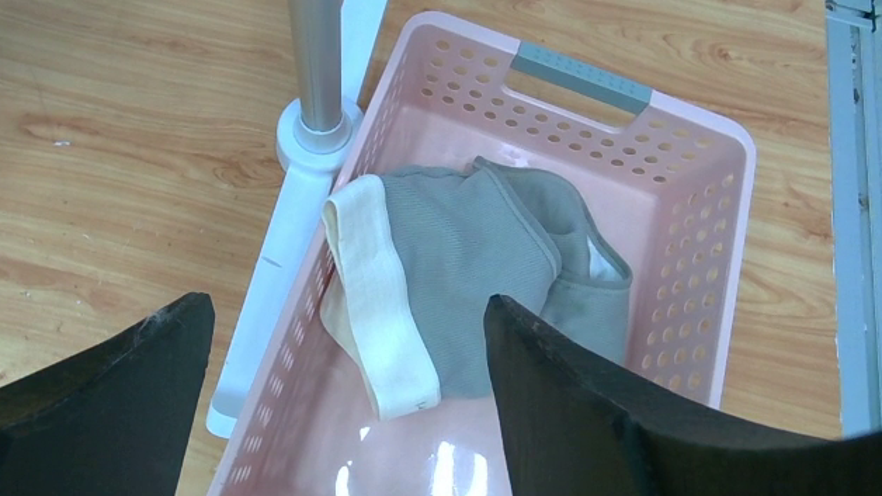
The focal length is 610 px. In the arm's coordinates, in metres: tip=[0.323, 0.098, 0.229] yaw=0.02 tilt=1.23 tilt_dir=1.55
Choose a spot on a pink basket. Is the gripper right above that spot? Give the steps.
Pink basket: pixel (346, 492)
Where the gripper would land: (327, 395)
Error right in the image ≈ 0.011 m
Error up in the image ≈ -0.052 m
Image right, in the arm's axes = (cos(yaw), sin(yaw)) = (cos(0.02), sin(0.02)) = (1.000, 0.020)
Image up, in the arm's axes = (-sin(yaw), cos(yaw)) = (-0.020, 1.000)
Move = error right × image right + error up × image up = 0.011 × (1.000, 0.020) + (-0.052) × (-0.020, 1.000) = (0.012, -0.052) m
Target = tip + move = (0.323, 0.098) + (0.012, -0.052) = (0.335, 0.046) m
Length of the move = √(0.012² + (-0.052)²) = 0.053 m
Lined up (within 0.02 m)? 0.053 ≥ 0.02, so no
